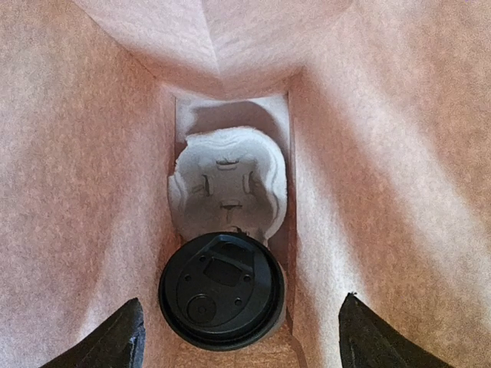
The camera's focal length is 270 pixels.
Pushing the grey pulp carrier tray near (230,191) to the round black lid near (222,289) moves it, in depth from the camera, closer
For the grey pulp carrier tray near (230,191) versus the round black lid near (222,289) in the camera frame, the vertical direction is up.
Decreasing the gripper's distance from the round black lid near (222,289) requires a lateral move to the left.
